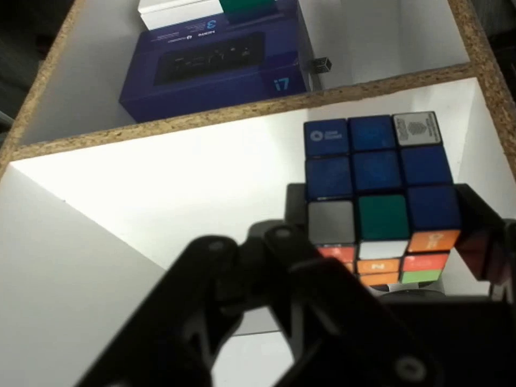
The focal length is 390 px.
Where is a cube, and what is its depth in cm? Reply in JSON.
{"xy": [380, 169], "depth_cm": 16.1}
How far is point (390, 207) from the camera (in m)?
0.152
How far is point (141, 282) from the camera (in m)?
0.386
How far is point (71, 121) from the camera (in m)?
0.321
